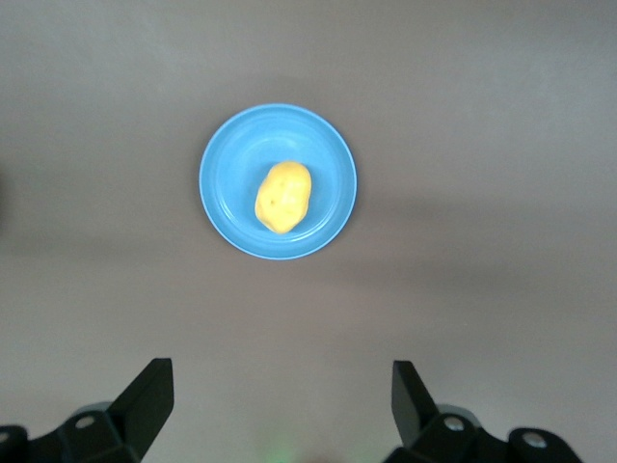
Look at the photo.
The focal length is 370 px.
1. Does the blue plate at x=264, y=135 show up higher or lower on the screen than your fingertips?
Higher.
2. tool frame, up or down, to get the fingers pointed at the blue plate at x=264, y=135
Up.
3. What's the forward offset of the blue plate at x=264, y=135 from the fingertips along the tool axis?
12.8 in.
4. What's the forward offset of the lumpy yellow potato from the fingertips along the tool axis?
11.6 in.
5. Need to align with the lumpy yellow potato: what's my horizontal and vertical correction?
0.8 in left, 2.4 in up.
